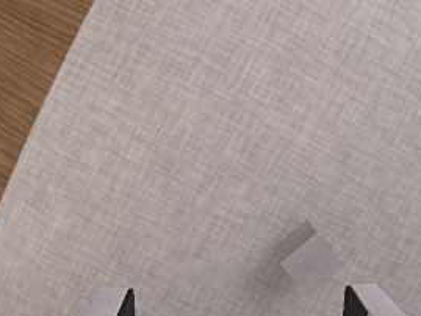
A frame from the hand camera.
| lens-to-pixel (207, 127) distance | 41.0 cm |
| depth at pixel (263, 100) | 40.8 cm |
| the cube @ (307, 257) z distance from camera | 38.7 cm |
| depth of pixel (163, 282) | 42.9 cm |
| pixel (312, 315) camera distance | 43.6 cm |
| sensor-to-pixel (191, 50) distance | 40.1 cm |
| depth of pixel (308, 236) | 38.8 cm |
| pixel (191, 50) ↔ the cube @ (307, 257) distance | 19.2 cm |
